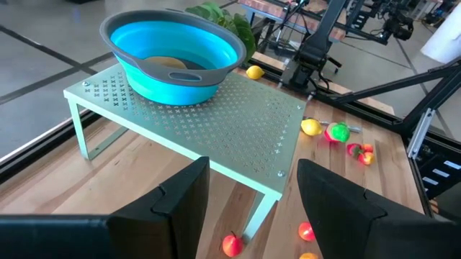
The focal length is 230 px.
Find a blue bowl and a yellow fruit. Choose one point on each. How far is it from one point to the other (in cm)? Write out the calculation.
Blue bowl: at (148, 33), depth ≈ 38.3 cm
Yellow fruit: at (255, 72), depth ≈ 74.6 cm
Offset across the image ≈ 21.5 cm
Depth offset = 74.6 - 38.3 = 36.3 cm
Distance = sqrt(offset across the image^2 + depth offset^2) = sqrt(21.5^2 + 36.3^2) = 42.2 cm
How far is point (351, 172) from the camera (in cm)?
55.7
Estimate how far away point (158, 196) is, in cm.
6.9
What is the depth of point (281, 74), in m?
0.81
